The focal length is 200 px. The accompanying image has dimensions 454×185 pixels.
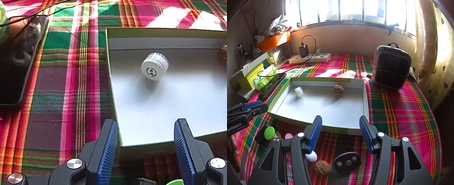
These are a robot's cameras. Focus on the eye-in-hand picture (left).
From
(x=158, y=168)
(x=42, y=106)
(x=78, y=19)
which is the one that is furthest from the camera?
(x=78, y=19)

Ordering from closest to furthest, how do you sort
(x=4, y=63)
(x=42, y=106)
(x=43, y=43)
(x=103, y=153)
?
(x=103, y=153)
(x=42, y=106)
(x=4, y=63)
(x=43, y=43)

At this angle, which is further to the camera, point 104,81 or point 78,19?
point 78,19

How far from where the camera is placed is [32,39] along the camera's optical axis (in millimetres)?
251

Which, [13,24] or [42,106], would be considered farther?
[13,24]

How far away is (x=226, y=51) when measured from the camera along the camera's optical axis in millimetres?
234

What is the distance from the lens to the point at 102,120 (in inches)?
7.80

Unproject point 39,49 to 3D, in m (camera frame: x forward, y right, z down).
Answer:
(0.254, -0.101, -0.054)

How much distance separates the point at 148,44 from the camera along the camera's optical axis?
0.830ft

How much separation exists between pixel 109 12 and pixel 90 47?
3.73 inches

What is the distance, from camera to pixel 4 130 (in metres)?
0.19

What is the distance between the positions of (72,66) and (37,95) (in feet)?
0.18

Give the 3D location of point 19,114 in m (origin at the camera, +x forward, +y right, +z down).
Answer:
(0.197, -0.100, 0.025)

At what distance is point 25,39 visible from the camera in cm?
25.2

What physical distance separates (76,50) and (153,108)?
0.12 metres

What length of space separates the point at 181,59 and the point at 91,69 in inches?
4.63

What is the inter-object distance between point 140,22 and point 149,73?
0.12 m

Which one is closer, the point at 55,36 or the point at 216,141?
the point at 216,141

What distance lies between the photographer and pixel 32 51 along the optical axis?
23.7cm

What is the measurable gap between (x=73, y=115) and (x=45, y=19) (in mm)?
160

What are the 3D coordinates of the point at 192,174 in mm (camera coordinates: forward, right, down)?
(72, 30, 33)

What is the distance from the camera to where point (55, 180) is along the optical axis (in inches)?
2.87

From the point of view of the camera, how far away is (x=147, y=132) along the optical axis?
190 millimetres
